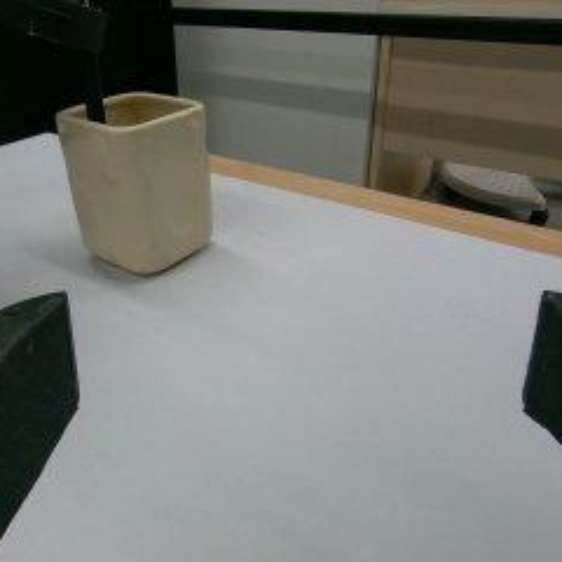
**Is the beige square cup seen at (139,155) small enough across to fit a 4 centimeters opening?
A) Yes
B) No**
B)

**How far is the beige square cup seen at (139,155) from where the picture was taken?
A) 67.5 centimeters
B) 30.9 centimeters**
B)

